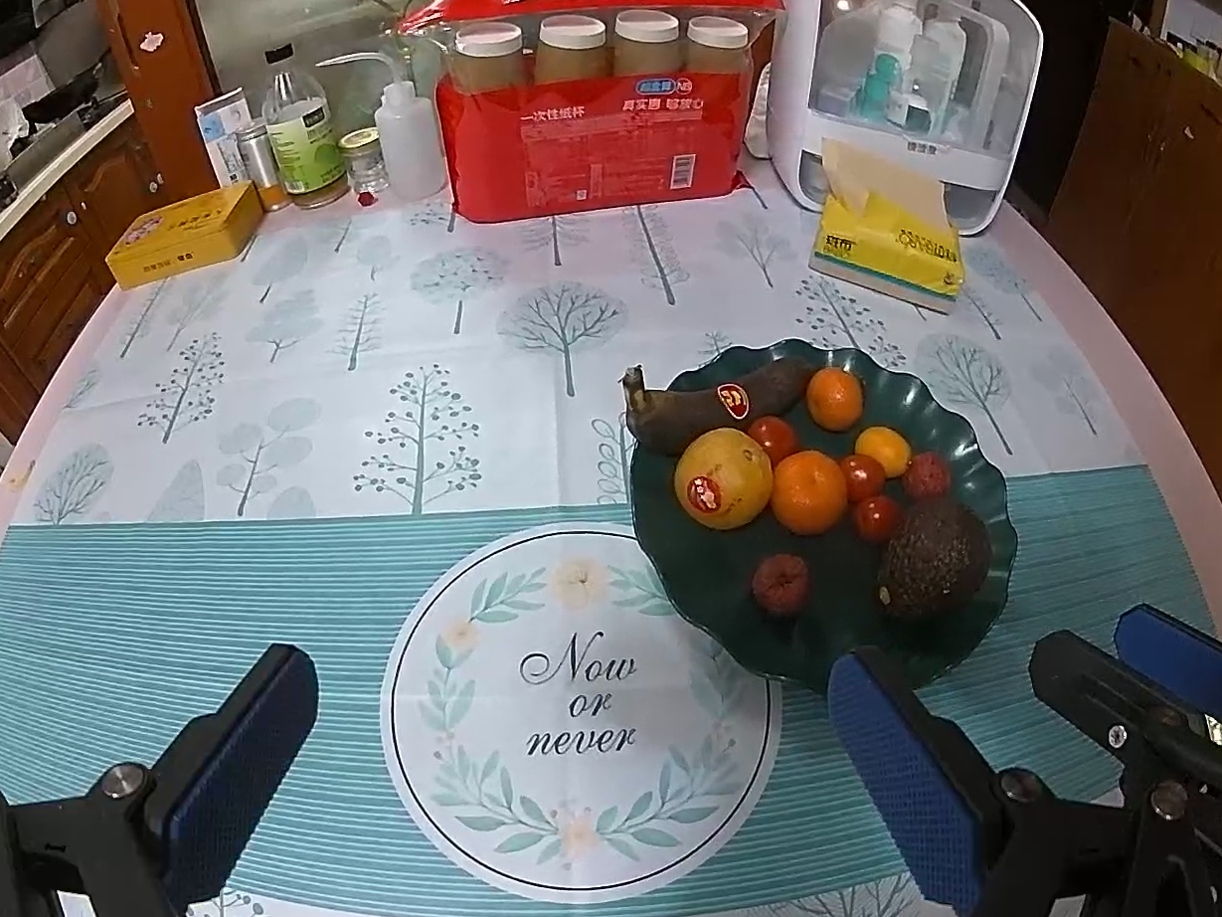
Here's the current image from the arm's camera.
Query: depth of the yellow tissue pack
Give it in centimeters.
Result: 43.0
Query: How wide does the hand have to open to take the yellow apple? Give it in centimeters.
Result: 5.4
Query: In the actual world, the dark avocado @ (934,558) is how far from the dark green scalloped plate @ (959,650)? Give it in centimeters.
Result: 5.5
Query: Compute the norm of the vector from the yellow tissue pack @ (889,233) to the yellow tin @ (183,238). Give it in centimeters.
Result: 69.4
Query: The blackened banana and the dark avocado: which is further from the camera?
Result: blackened banana
Query: What's the depth to the yellow apple? Give it in centimeters.
Result: 30.2
